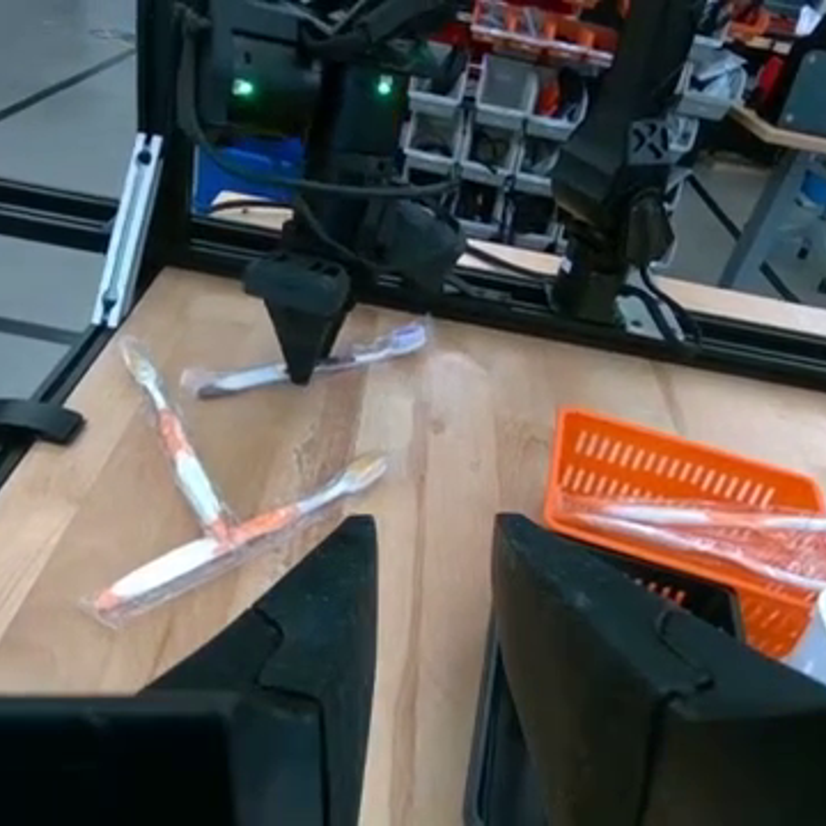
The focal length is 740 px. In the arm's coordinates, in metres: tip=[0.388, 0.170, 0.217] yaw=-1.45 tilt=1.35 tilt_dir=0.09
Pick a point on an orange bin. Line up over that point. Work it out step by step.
Orange bin: at (618, 460)
Where the gripper would land: below the picture
Error right in the picture ≈ 0.164 m
Error up in the picture ≈ 0.273 m
Picture right, in the arm's axes = (cos(yaw), sin(yaw)) = (cos(-1.45), sin(-1.45)) = (0.121, -0.993)
Picture up, in the arm's axes = (-sin(yaw), cos(yaw)) = (0.993, 0.121)
Move = error right · picture right + error up · picture up = 0.164 · (0.121, -0.993) + 0.273 · (0.993, 0.121) = (0.291, -0.130) m
Goal = tip + move = (0.388, 0.170) + (0.291, -0.130) = (0.679, 0.040) m
Length of the move = √(0.291² + (-0.130)²) = 0.319 m
Lined up before moving (within 0.02 m)? 0.319 ≥ 0.02, so no
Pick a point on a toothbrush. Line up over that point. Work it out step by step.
Toothbrush: at (184, 565)
Where the gripper would land: below the picture
Error right in the picture ≈ -0.076 m
Error up in the picture ≈ 0.182 m
Picture right, in the arm's axes = (cos(yaw), sin(yaw)) = (cos(-1.45), sin(-1.45)) = (0.121, -0.993)
Picture up, in the arm's axes = (-sin(yaw), cos(yaw)) = (0.993, 0.121)
Move = error right · picture right + error up · picture up = -0.076 · (0.121, -0.993) + 0.182 · (0.993, 0.121) = (0.172, 0.097) m
Goal = tip + move = (0.388, 0.170) + (0.172, 0.097) = (0.560, 0.267) m
Length of the move = √(0.172² + 0.097²) = 0.197 m
Lined up before moving (within 0.02 m)? 0.197 ≥ 0.02, so no
